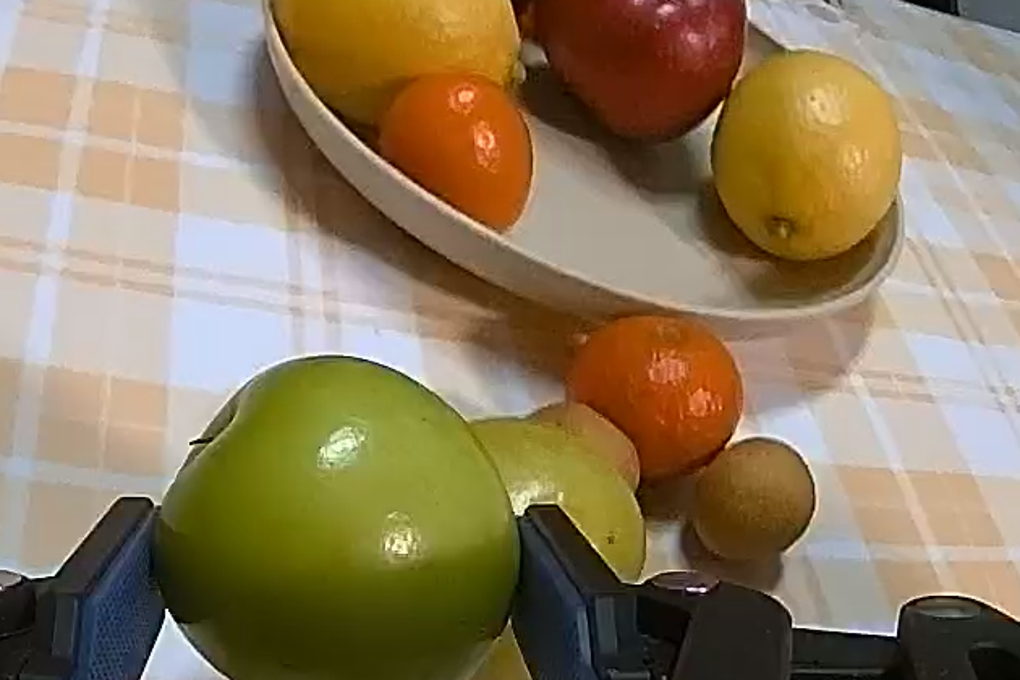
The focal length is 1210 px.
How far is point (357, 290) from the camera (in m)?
0.279
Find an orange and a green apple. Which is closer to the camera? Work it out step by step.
Orange: pixel (658, 376), depth ≈ 24.1 cm
Green apple: pixel (334, 559), depth ≈ 12.5 cm
Depths: 12.5 < 24.1
Closer to the camera: green apple
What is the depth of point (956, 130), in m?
0.451
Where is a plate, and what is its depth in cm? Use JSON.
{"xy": [620, 230], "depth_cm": 32.0}
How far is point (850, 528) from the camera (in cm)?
26.0
